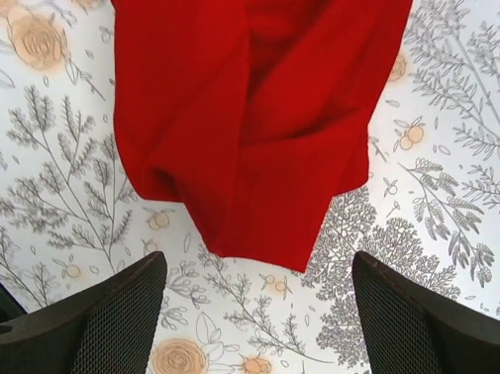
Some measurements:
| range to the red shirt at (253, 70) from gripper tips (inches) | 4.5 |
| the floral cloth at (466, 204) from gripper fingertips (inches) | 6.8 |
